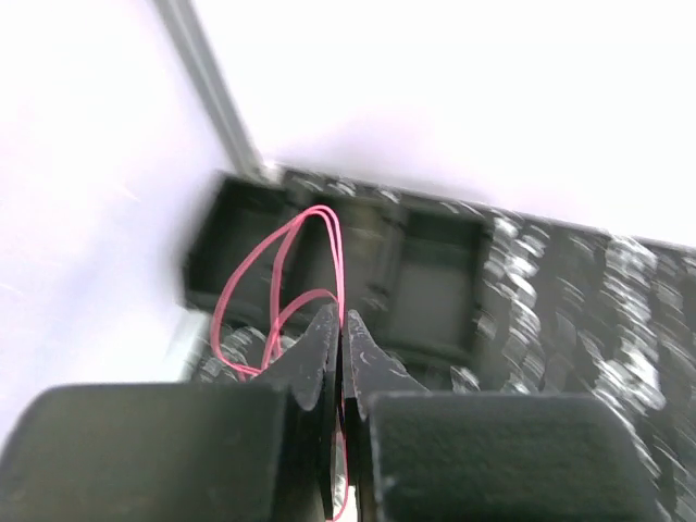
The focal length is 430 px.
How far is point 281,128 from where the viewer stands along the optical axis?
579 millimetres

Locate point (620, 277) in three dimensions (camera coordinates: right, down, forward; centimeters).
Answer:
(34.7, 1.6, 53.7)

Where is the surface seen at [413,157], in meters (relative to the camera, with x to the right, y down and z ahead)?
(0.083, -0.140, 0.551)

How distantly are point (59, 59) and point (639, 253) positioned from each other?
66.5 cm

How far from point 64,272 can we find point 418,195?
1.458 ft

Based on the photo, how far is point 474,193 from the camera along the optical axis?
57.8 centimetres

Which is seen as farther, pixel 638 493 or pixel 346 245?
pixel 346 245

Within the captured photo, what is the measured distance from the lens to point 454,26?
1.231 feet

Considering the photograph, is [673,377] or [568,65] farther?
[673,377]

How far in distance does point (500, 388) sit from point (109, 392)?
51.2cm

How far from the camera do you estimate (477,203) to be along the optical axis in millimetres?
599

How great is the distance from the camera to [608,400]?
1.554ft

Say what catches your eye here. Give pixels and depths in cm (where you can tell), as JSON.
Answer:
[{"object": "red cable", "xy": [277, 277]}, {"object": "bin", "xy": [435, 283], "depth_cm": 55.1}]

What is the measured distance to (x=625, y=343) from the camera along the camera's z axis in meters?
0.500

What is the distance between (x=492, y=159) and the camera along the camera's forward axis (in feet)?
1.674

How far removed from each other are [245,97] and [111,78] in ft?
0.603

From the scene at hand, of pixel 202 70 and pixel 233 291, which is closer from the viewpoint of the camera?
pixel 202 70

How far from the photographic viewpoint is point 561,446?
0.033 meters
